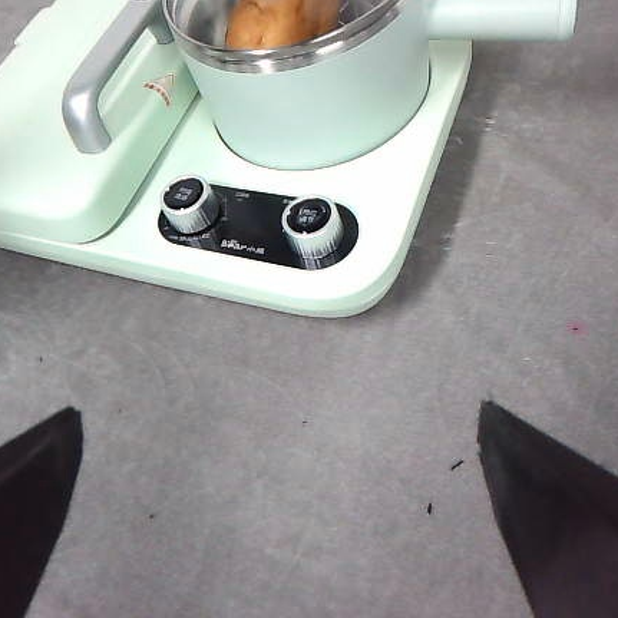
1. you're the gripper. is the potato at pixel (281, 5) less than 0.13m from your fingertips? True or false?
false
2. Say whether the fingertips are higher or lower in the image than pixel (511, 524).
higher
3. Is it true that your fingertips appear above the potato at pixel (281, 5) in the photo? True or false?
false
